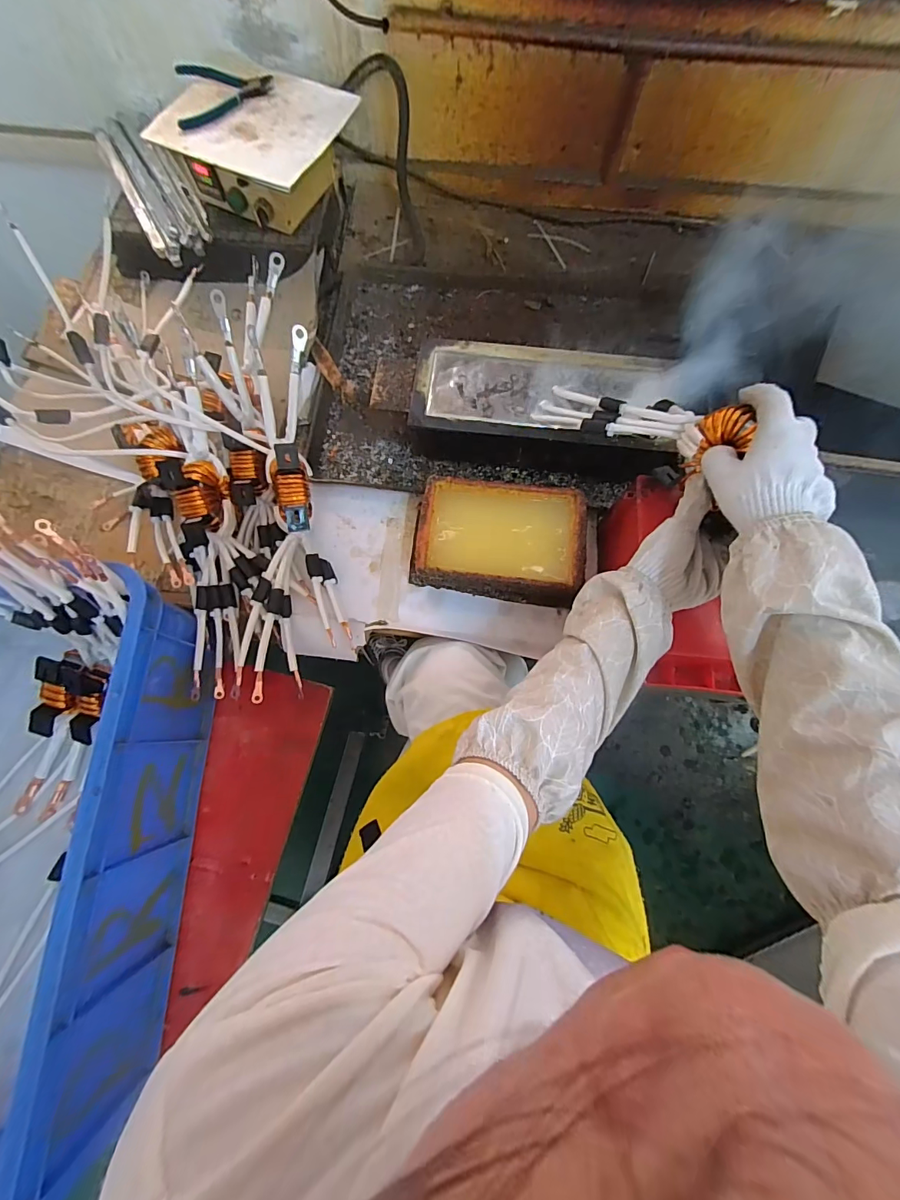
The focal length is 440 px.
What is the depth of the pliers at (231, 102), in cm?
63.0
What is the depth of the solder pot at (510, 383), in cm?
60.0
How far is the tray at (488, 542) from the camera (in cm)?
56.1
